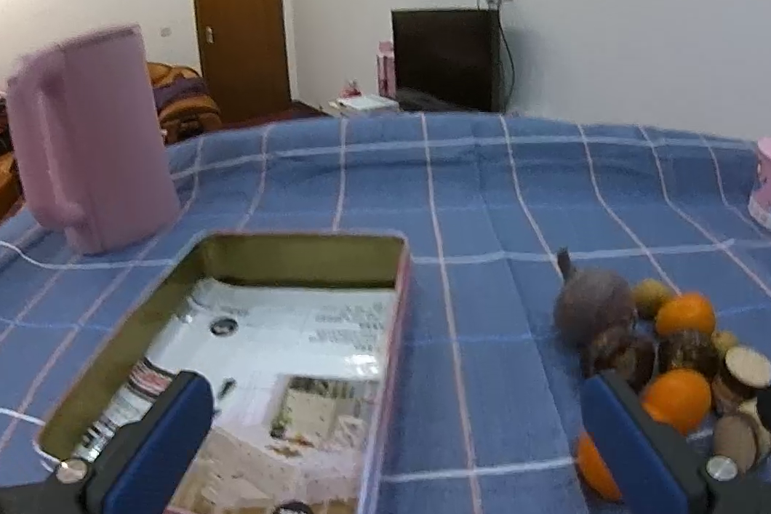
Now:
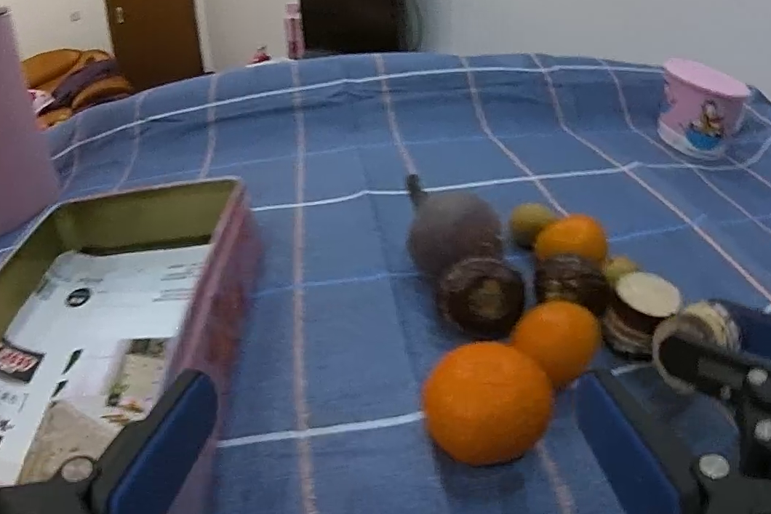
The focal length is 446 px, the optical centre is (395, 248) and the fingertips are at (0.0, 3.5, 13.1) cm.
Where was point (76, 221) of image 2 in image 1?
[220, 251]
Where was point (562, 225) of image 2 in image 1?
[678, 301]
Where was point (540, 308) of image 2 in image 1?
[668, 375]
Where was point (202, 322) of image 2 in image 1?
[395, 370]
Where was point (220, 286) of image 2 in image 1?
[401, 337]
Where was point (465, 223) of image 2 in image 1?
[612, 299]
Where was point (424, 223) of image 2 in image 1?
[574, 295]
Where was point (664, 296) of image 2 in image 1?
[760, 369]
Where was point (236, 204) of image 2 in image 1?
[406, 261]
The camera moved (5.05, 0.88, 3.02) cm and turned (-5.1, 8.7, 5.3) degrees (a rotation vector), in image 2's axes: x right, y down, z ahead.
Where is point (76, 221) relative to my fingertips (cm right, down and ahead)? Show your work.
In image 1: (220, 251)
Lens distortion: too large to triangulate
Estimated depth ≈ 25.1 cm
Right of the camera ≈ -22.2 cm
Down from the camera ≈ -1.9 cm
From the fingertips = (right, down, depth) - fingertips = (-22.2, -1.9, 25.1) - (0.0, 3.5, 13.1) = (-22.2, -5.4, 12.0) cm
Between the fingers? no
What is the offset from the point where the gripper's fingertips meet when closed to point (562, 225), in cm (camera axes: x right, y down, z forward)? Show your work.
In image 1: (678, 301)
Lens distortion: too large to triangulate
Estimated depth ≈ 23.0 cm
Right of the camera ≈ 9.1 cm
Down from the camera ≈ -1.3 cm
From the fingertips = (right, down, depth) - fingertips = (9.1, -1.3, 23.0) - (0.0, 3.5, 13.1) = (9.1, -4.8, 9.9) cm
Between the fingers? no
